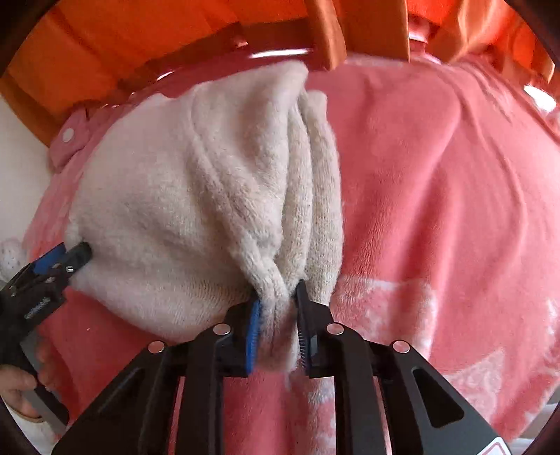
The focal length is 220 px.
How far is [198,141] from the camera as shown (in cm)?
12.3

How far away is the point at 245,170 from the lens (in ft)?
0.373

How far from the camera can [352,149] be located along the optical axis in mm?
198

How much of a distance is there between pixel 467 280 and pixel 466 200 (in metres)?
0.085

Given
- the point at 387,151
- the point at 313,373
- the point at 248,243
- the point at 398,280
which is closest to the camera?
the point at 313,373

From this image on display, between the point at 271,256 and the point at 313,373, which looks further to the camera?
the point at 271,256

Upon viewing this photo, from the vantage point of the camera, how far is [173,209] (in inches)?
4.42

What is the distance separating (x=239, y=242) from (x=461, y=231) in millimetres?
188

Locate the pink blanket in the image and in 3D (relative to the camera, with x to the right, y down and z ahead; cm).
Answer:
(438, 210), at (13.8, -2.1, 16.0)

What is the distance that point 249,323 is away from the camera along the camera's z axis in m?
0.083

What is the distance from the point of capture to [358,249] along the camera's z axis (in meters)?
0.155

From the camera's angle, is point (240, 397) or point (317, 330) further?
point (240, 397)

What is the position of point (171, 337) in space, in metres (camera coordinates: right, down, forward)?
(-0.074, 0.067, 0.115)

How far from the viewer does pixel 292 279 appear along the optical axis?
0.366ft

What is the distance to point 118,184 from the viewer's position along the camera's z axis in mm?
116

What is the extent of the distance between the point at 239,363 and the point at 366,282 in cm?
10.4

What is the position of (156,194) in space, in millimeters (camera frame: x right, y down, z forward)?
(-78, -24, 112)

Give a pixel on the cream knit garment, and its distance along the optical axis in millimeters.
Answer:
(182, 196), 114 millimeters

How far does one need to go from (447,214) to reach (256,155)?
172mm
